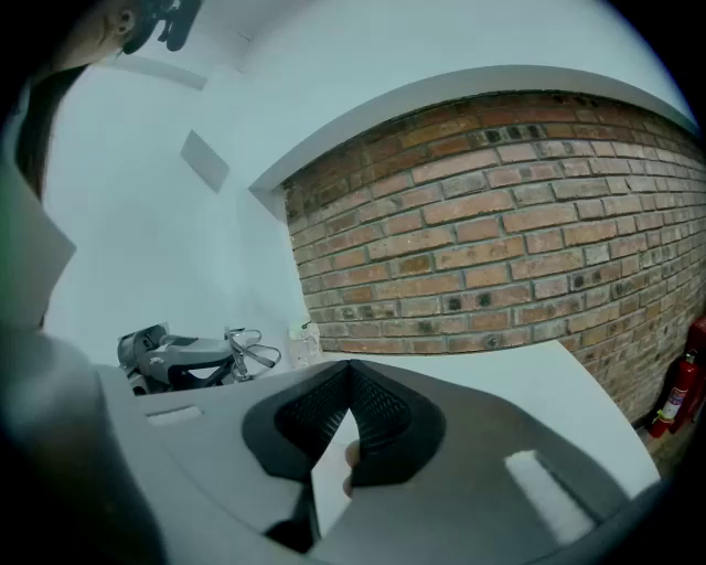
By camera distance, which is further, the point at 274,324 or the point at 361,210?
the point at 274,324

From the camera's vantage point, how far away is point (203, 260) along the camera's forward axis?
0.427m

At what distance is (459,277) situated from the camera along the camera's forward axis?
39.0cm

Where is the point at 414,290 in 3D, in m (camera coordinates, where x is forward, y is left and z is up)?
(0.447, -0.166, -0.028)

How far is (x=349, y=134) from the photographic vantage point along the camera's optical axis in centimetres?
38.7

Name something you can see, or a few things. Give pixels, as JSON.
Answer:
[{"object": "glasses", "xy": [250, 351]}]

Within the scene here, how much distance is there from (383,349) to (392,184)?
1.661 feet

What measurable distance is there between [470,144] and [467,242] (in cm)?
27.7

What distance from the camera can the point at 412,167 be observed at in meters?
0.398

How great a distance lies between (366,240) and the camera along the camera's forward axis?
490mm

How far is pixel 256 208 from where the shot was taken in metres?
0.534

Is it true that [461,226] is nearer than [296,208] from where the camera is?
Yes

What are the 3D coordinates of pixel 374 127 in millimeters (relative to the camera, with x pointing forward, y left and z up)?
(414, -63, 486)

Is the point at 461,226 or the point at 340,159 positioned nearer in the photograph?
the point at 461,226

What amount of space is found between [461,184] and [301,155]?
18.35 inches

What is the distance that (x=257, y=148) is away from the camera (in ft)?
1.394

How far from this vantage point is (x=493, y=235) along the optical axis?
33.8 cm

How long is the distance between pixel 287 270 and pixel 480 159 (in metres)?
0.717
